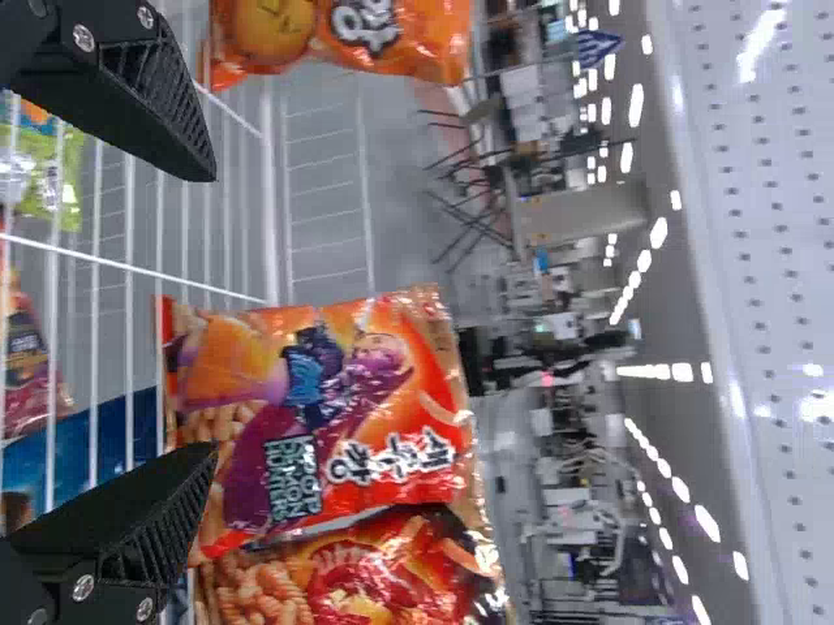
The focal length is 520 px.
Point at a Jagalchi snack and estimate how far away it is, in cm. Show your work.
Pixel: (334, 410)
Edge pixels: (170, 433), (464, 387)
Apparent size = √((464 - 170)² + (433 - 387)²) = 298 px
Physical size ≈ 20.5 cm
Distance = focal length · physical size / apparent size = 520 · 20.5 / 298 = 35.8 cm
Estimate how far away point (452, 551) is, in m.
0.358
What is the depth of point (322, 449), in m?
0.330
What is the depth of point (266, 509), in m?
0.319
